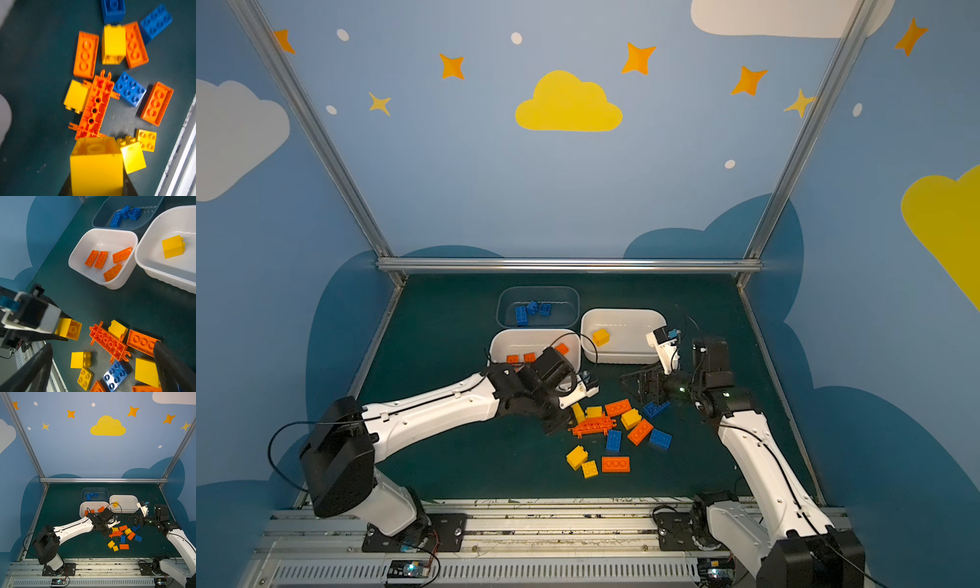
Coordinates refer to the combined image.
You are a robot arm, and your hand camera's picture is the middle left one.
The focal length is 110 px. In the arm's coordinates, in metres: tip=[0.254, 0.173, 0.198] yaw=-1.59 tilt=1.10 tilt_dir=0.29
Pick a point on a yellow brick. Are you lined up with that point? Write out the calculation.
Yellow brick: at (69, 328)
Where the gripper would land, going straight down: (143, 353)
Offset right in the picture ≈ -0.091 m
Offset up in the picture ≈ 0.032 m
Picture right, in the arm's axes = (cos(yaw), sin(yaw)) = (cos(-1.59), sin(-1.59)) = (-0.019, -1.000)
Picture up, in the arm's axes = (-sin(yaw), cos(yaw)) = (1.000, -0.019)
Move = offset right · picture right + offset up · picture up = -0.091 · (-0.019, -1.000) + 0.032 · (1.000, -0.019) = (0.034, 0.090) m
Target = tip + move = (0.254, 0.173) + (0.034, 0.090) = (0.288, 0.263) m
Length of the move = √(0.034² + 0.090²) = 0.096 m
Lined up (within 0.02 m)? 0.096 ≥ 0.02, so no
